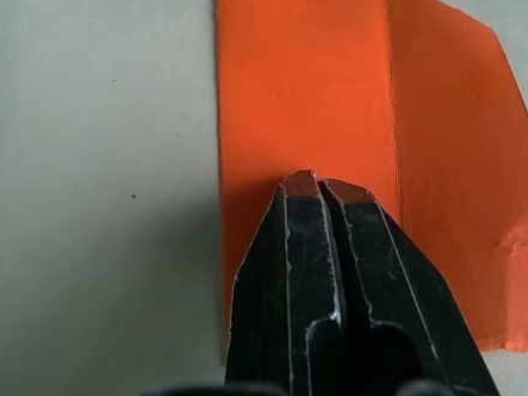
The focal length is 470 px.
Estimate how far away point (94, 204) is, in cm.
10.0
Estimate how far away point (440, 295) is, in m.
0.06
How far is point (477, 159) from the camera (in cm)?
10.8
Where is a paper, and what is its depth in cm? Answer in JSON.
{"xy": [358, 80], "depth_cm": 11.8}
